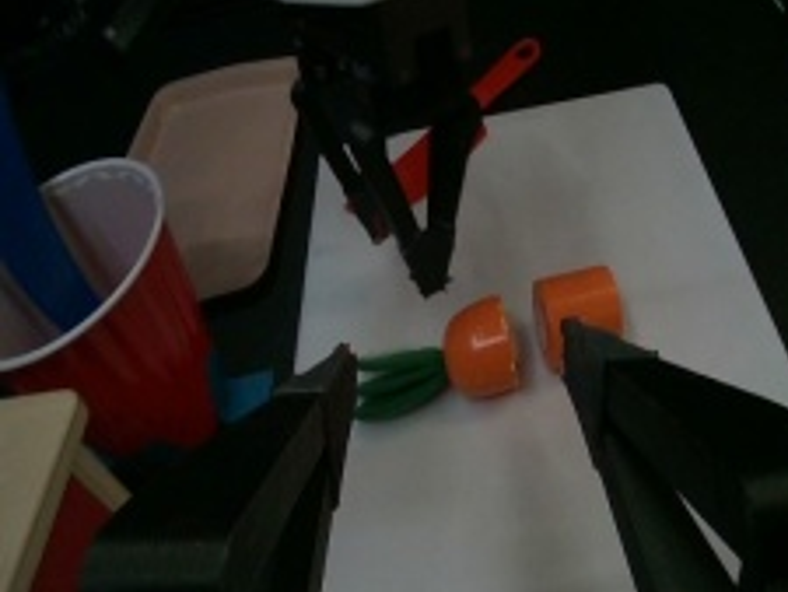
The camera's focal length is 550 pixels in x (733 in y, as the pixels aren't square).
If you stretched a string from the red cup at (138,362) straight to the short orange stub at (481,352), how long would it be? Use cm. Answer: 15.7 centimetres
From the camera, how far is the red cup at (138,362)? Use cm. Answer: 24.1 centimetres
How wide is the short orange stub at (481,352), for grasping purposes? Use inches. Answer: 1.3 inches
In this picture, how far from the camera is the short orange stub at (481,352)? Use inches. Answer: 10.8 inches
